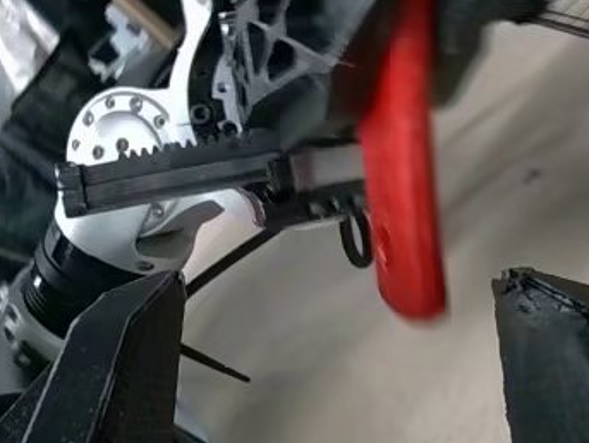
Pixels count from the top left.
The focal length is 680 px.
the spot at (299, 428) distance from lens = 28.1 centimeters
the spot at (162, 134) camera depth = 25.5 centimeters
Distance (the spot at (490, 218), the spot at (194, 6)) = 14.9 centimeters
